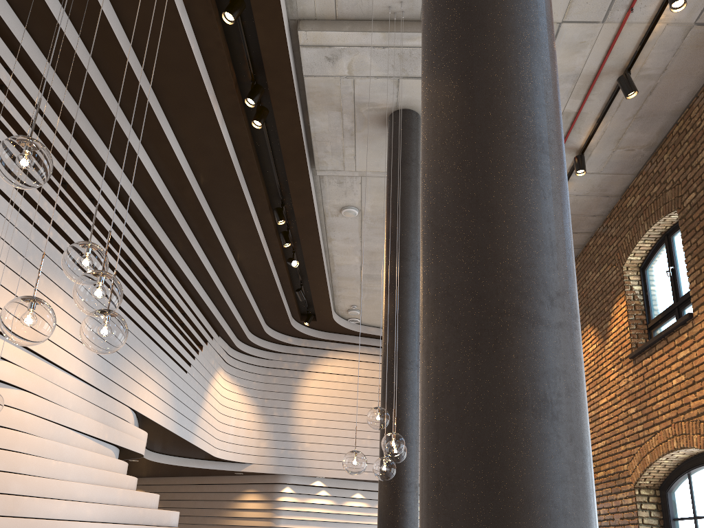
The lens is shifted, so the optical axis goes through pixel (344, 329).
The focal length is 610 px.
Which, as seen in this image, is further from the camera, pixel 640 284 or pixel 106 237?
pixel 640 284

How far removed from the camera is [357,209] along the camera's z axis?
9202mm

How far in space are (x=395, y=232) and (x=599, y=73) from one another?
2710 millimetres

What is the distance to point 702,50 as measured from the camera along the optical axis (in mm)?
6034

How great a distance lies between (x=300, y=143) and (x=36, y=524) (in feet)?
16.4

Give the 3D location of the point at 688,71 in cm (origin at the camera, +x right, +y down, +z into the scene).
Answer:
(357, -268, 631)

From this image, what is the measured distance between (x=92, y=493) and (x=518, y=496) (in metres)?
5.79

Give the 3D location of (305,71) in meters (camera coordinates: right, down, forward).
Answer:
(-0.41, -2.71, 6.36)

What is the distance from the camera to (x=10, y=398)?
5.27 meters

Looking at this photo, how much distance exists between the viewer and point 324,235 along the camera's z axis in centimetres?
1003

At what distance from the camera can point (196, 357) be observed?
10.7 m

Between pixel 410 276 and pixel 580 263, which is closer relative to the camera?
pixel 410 276

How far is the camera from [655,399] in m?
7.34

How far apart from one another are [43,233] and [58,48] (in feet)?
5.43

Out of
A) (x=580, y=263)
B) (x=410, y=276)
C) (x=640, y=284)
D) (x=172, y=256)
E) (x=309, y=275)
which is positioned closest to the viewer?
(x=410, y=276)

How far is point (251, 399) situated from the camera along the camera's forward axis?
1340cm

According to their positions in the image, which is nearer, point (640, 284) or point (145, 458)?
point (640, 284)

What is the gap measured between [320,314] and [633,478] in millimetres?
7025

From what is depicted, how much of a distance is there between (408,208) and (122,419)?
442cm

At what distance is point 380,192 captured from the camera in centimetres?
872

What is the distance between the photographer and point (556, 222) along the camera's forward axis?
1.40 meters

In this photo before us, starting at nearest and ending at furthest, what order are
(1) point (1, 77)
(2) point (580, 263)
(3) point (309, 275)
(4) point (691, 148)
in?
(1) point (1, 77) → (4) point (691, 148) → (2) point (580, 263) → (3) point (309, 275)

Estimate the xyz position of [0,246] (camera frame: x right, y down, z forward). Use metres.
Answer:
(-2.84, -0.68, 4.99)
